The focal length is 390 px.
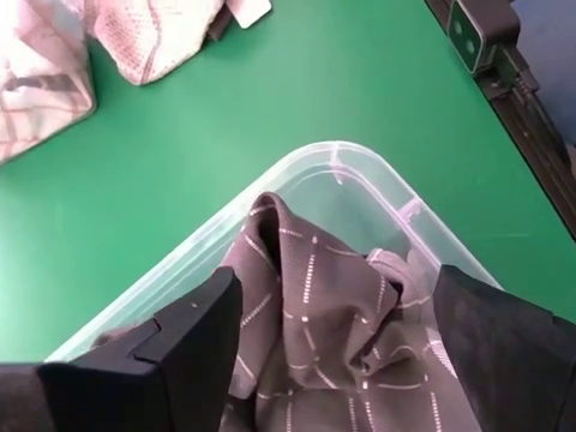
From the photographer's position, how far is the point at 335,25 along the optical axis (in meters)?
0.354

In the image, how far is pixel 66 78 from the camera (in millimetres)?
428

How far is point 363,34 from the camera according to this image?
1.123 feet

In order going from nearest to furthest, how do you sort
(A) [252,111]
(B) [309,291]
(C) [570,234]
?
(B) [309,291] → (C) [570,234] → (A) [252,111]

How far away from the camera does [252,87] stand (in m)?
0.367

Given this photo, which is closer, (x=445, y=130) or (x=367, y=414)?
(x=367, y=414)

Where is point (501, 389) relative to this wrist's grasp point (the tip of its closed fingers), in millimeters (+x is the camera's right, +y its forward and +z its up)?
(28, -35, -14)

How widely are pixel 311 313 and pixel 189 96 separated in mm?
303

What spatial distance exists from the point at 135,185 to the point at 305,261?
0.280 m

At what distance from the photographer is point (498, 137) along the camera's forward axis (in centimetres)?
28.2

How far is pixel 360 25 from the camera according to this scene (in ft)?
1.134

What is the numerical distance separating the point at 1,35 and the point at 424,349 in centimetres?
48.5

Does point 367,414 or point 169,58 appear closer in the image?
point 367,414

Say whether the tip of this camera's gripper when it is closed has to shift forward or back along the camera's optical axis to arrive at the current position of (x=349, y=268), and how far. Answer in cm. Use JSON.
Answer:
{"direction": "forward", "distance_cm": 5.1}

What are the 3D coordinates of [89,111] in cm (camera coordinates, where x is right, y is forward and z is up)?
(-21.5, 42.6, 11.4)

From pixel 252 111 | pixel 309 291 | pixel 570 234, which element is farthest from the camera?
pixel 252 111

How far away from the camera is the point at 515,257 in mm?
258

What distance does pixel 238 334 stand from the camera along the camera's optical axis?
0.318ft

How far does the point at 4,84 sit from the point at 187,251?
36.7 cm

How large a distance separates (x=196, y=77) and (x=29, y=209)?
0.756ft

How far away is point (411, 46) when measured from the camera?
324 millimetres

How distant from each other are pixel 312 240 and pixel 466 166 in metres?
0.182

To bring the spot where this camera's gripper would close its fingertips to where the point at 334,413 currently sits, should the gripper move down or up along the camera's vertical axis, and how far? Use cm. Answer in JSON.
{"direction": "down", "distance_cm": 6.9}

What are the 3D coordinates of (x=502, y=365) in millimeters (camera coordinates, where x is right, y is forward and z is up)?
(42, 73, -29)

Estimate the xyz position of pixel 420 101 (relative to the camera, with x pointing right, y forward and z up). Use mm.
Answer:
(107, 309, 92)

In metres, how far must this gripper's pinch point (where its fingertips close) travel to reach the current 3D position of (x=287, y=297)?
0.051
